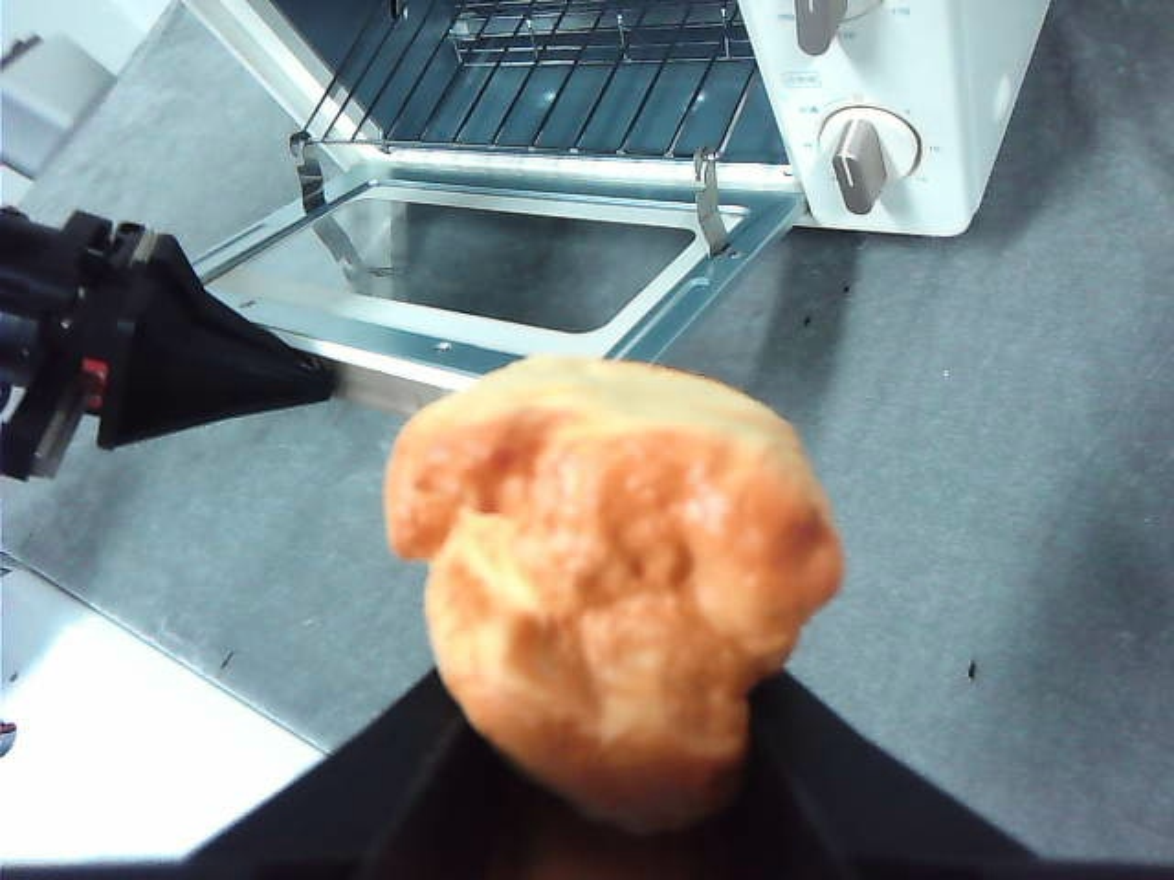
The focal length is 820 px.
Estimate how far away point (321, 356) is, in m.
0.362
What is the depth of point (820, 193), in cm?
33.8
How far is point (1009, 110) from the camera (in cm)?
32.8
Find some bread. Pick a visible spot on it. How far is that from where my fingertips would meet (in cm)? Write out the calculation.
Where the fingertips would meet: pixel (608, 635), depth ≈ 12.3 cm
Bread: pixel (620, 521), depth ≈ 7.9 cm
Forward = object depth − fingertip depth = 7.9 − 12.3 = -4.4 cm
Right of the fingertips ≈ 0.1 cm
Down from the fingertips ≈ -2.2 cm
Distance = √(forward² + right² + down²) = √((-4.4)² + 0.1² + (-2.2)²) = 4.9 cm
